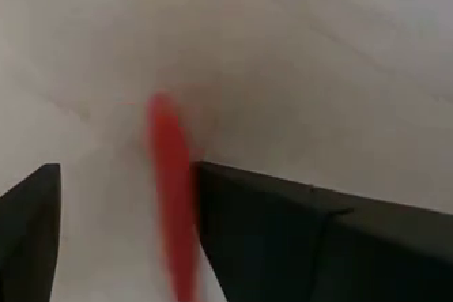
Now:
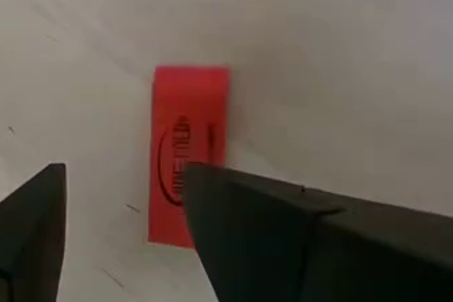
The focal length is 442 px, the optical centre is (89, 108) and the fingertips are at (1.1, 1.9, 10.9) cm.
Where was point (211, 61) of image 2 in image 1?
[146, 88]
